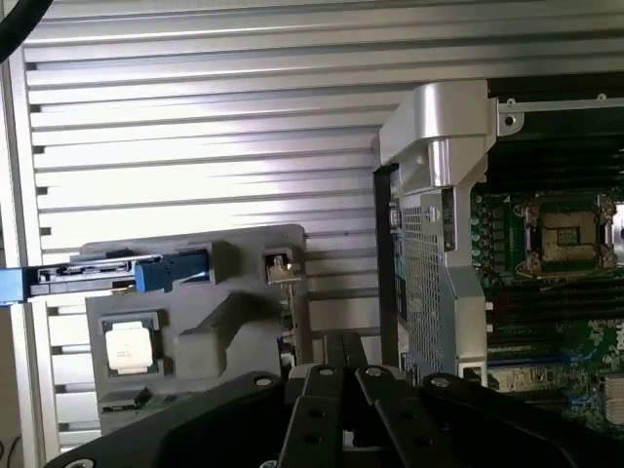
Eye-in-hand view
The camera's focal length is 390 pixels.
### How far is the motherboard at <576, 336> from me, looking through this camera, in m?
0.366

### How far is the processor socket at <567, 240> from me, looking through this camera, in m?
0.360

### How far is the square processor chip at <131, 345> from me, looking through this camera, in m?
0.361

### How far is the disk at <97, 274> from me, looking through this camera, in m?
0.223

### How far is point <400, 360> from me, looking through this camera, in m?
0.367

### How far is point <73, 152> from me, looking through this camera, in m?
0.375

